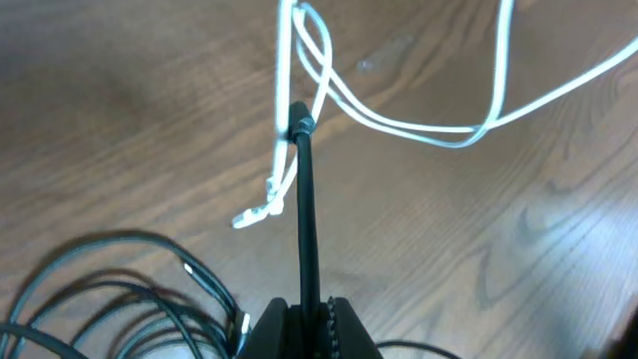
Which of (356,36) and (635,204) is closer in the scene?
(356,36)

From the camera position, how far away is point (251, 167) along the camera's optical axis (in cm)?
30.7

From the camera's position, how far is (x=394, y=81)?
38.4cm

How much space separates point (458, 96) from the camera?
416 mm

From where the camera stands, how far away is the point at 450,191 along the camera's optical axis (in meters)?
0.386

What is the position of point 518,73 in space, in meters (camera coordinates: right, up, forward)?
(0.241, 0.129, 0.464)

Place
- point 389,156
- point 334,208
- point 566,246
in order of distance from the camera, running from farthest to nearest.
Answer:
1. point 566,246
2. point 389,156
3. point 334,208

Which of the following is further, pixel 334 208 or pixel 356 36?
pixel 356 36

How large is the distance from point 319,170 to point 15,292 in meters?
0.229

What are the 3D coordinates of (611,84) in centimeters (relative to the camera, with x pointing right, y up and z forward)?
(41.4, 13.4, 54.3)

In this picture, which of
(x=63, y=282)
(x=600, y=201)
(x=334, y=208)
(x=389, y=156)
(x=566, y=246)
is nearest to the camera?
(x=63, y=282)

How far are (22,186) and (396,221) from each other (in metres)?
0.290

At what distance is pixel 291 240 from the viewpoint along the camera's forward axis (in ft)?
1.012

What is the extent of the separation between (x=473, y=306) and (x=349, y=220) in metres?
0.156

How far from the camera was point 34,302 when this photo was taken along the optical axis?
23.2 cm

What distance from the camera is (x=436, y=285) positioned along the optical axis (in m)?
0.357

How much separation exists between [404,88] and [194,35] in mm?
206

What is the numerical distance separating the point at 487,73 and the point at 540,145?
10.8 cm

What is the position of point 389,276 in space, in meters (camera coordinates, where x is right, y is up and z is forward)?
(0.063, -0.086, 0.339)

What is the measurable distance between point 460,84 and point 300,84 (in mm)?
191

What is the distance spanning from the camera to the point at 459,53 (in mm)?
429

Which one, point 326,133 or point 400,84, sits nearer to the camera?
point 326,133

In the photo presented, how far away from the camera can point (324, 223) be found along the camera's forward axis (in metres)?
0.323
